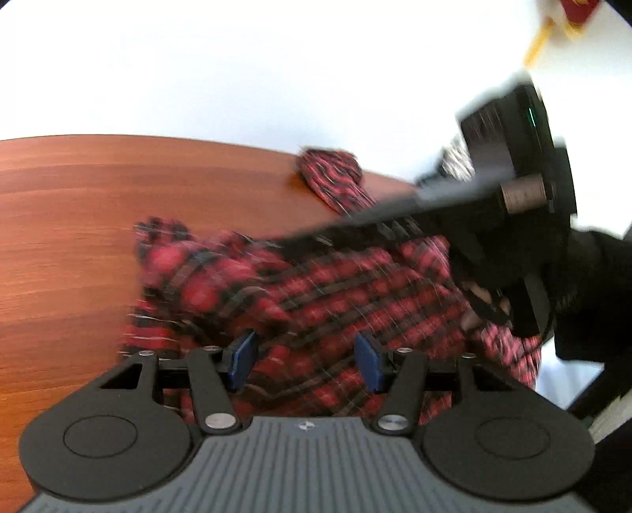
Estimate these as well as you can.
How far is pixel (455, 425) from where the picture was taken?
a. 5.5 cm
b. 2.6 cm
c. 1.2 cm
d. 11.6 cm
a. 5.5 cm
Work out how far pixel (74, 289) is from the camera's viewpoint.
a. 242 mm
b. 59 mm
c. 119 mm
a. 242 mm
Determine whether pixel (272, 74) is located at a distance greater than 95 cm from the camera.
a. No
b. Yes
a. No
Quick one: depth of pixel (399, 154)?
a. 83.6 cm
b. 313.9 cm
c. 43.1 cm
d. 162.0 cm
a. 83.6 cm
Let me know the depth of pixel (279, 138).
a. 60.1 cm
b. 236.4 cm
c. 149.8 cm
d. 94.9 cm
a. 60.1 cm
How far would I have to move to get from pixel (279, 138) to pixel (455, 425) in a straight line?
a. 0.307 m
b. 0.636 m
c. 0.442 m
b. 0.636 m
